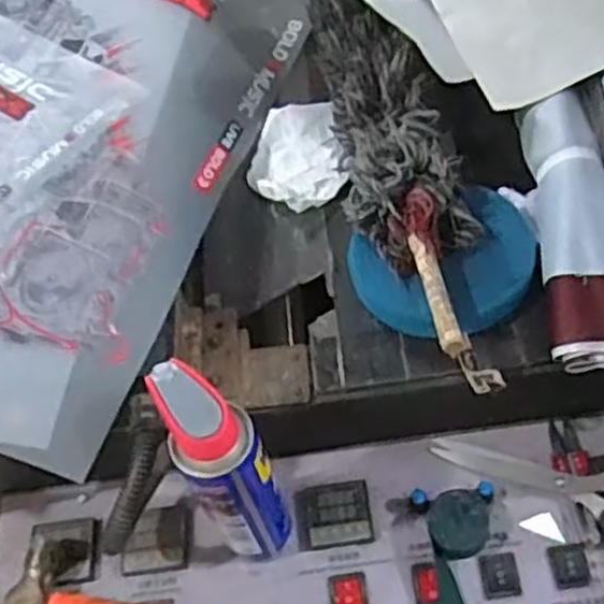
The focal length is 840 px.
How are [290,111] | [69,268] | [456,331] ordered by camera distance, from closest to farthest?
1. [456,331]
2. [69,268]
3. [290,111]

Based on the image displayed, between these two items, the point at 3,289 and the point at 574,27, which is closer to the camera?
the point at 3,289

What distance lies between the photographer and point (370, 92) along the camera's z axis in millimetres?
692

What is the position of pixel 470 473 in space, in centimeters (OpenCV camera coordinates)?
(12.9, 13.2, 63.3)

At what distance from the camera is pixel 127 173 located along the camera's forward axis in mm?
663

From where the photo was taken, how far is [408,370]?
603mm

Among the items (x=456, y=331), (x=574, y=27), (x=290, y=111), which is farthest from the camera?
(x=290, y=111)

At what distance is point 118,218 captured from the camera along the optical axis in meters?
0.635

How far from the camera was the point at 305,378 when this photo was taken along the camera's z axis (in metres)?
0.610

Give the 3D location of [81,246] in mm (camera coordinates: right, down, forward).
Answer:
(-158, -39, 616)

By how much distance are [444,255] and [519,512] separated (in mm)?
201

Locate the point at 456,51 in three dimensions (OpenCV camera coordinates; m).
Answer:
(0.130, -0.211, 0.707)

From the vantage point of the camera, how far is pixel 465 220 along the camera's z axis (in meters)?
0.621

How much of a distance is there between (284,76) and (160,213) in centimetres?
24.4

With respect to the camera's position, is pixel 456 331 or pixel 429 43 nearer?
pixel 456 331

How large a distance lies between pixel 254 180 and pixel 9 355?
268 mm

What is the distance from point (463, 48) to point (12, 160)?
14.70 inches

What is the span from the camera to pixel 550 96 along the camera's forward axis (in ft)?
2.200

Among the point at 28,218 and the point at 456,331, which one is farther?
the point at 28,218

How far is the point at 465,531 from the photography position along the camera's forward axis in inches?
22.99

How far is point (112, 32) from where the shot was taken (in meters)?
0.759

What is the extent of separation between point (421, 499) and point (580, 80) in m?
0.358

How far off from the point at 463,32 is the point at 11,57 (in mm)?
381
